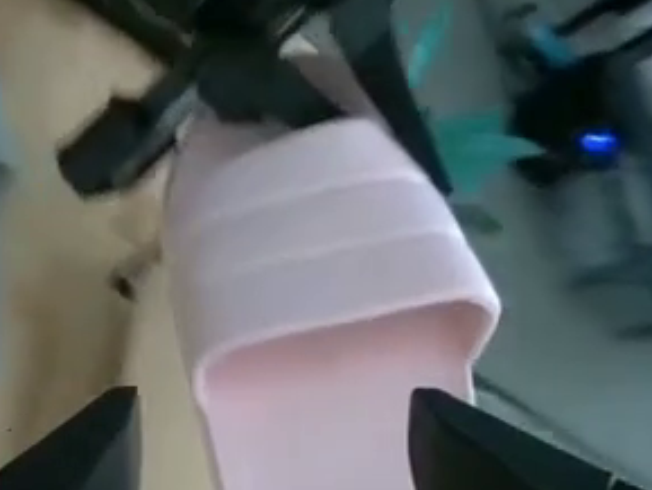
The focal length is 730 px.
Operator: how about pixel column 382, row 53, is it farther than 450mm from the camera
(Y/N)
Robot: N
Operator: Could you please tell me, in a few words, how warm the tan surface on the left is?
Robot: Sorry, the photo can't show that.
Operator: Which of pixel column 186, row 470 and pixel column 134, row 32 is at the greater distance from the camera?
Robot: pixel column 134, row 32
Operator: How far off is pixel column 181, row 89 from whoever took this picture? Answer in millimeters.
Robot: 249mm
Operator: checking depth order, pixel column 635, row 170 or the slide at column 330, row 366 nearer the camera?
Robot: the slide at column 330, row 366
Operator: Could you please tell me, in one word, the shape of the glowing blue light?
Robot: Oval
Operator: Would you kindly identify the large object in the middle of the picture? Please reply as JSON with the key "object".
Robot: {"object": "slide sandal"}
